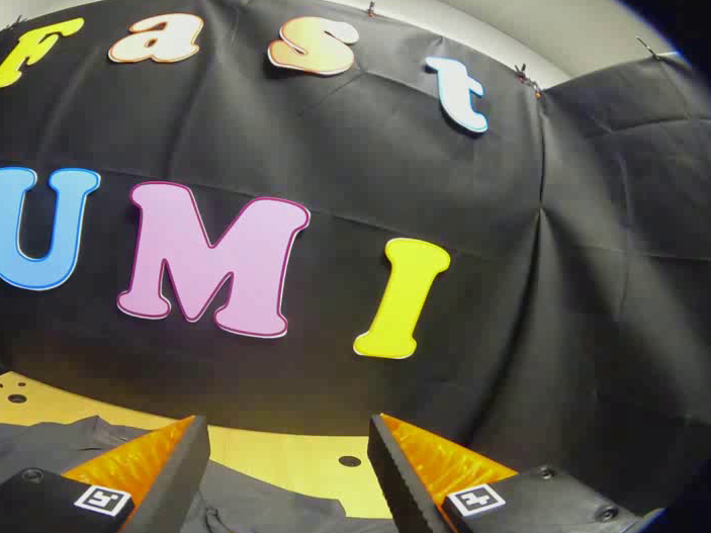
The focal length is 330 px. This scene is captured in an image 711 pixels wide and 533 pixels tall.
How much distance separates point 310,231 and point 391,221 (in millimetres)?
178

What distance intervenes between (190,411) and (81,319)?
35.3 centimetres

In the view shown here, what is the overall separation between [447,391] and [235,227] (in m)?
0.71

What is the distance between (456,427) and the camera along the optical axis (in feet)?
2.72

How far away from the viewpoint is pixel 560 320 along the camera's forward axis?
0.73 m

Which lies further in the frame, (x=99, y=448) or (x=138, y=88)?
(x=138, y=88)

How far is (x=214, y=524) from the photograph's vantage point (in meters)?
0.31

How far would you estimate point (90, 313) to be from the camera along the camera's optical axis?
1.659 ft

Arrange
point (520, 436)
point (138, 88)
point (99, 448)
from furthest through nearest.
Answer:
point (520, 436) > point (138, 88) > point (99, 448)

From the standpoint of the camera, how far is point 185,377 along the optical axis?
0.60 meters

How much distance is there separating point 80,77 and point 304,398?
1.03 m

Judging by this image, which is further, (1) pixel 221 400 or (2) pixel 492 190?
(2) pixel 492 190

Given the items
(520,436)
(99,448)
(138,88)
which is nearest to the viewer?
(99,448)

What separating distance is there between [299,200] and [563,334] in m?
0.74

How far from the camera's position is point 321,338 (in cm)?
68.1

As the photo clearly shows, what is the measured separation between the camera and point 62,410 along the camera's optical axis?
0.45m

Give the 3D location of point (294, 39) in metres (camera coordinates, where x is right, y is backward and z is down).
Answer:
(-0.103, -0.604, -0.627)

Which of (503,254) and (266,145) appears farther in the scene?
(503,254)

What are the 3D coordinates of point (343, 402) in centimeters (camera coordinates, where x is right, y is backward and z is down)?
(-1.6, -73.8, 37.1)

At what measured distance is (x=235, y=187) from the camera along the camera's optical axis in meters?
0.59

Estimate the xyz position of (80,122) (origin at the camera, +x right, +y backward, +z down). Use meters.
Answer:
(-0.552, -0.444, -0.370)

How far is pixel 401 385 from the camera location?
775 millimetres

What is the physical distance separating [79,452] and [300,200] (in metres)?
0.72
